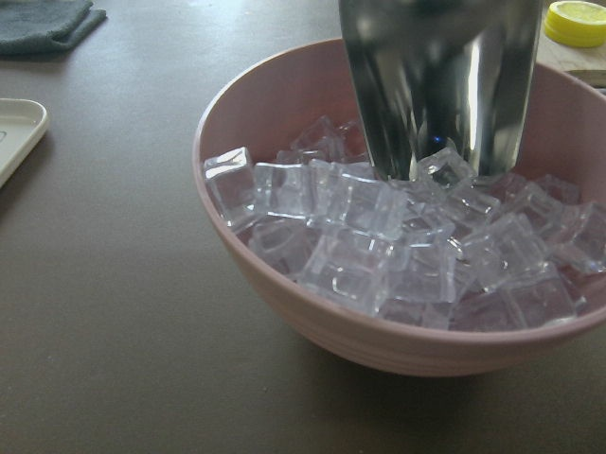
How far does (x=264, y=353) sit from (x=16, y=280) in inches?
6.11

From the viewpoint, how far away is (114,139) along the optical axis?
1.145 ft

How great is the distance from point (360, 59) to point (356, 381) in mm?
154

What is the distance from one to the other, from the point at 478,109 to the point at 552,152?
67 millimetres

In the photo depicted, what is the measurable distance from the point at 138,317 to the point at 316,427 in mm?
112

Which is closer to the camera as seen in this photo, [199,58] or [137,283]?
[137,283]

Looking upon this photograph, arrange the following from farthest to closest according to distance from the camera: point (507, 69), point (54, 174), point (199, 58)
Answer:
point (199, 58) → point (54, 174) → point (507, 69)

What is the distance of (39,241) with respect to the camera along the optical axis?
277mm

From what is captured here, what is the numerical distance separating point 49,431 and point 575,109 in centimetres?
30.0

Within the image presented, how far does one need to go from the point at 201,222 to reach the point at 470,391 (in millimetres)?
185

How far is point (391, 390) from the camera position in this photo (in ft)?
0.700

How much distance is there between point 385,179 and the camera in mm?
230

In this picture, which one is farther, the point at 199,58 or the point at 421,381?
the point at 199,58

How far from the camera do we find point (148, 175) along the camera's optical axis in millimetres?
320

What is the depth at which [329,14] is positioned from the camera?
0.507 metres

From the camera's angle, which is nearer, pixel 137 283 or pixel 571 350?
pixel 571 350

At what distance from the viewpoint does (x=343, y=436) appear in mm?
199

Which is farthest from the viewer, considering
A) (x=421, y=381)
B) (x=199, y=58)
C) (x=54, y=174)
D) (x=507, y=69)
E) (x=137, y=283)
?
(x=199, y=58)

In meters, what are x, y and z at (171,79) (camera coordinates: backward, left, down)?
(-0.409, 0.122, -0.139)

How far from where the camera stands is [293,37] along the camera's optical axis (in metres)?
0.468

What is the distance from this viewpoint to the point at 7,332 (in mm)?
235

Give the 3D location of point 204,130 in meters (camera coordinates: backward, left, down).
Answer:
(-0.193, 0.043, -0.043)

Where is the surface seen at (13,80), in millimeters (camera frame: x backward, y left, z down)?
(-409, 271, -139)
